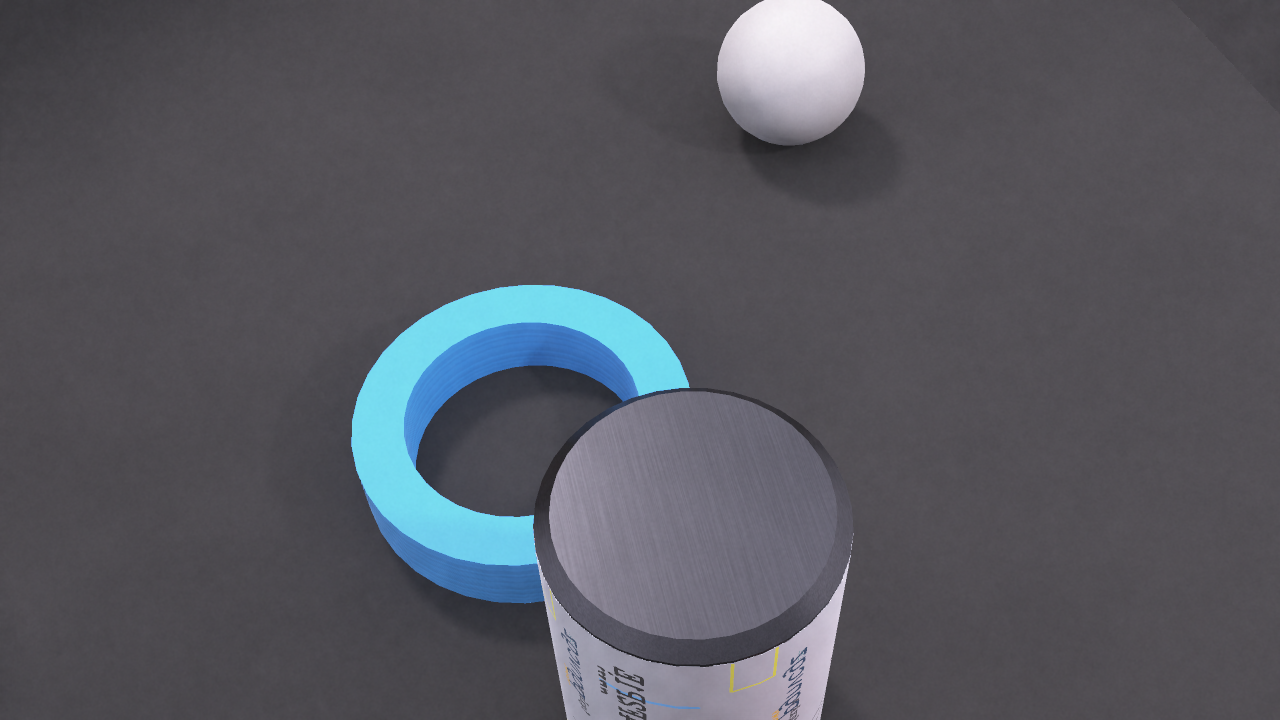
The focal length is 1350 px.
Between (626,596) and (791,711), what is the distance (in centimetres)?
6.3

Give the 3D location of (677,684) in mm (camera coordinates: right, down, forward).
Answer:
(8, 72, 299)

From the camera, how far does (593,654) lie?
12.00 inches

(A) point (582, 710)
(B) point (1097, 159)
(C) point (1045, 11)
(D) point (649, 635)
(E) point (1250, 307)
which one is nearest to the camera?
(D) point (649, 635)

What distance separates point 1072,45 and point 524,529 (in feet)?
1.07

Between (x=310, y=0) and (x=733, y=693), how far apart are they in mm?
417

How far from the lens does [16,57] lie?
586 mm

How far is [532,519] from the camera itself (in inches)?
16.10

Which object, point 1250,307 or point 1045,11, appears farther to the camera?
point 1045,11

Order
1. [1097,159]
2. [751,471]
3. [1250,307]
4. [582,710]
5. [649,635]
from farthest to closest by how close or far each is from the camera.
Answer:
[1097,159], [1250,307], [582,710], [751,471], [649,635]

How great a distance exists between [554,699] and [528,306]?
0.439ft

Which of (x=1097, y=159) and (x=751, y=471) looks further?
(x=1097, y=159)

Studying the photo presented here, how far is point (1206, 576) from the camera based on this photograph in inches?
16.40

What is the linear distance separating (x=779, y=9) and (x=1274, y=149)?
20.3 centimetres

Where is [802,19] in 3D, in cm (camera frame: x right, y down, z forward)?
(6.0, -12.5, 49.7)

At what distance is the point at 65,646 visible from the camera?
41.5 centimetres

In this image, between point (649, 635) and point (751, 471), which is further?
point (751, 471)

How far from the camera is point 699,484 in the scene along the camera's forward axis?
31.4 centimetres

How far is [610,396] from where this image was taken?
46.6cm

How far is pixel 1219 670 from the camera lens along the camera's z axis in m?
0.40

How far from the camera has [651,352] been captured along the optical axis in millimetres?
446

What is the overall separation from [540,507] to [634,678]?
0.04 m

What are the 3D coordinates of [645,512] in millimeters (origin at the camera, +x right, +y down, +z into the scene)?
(1, 35, 309)
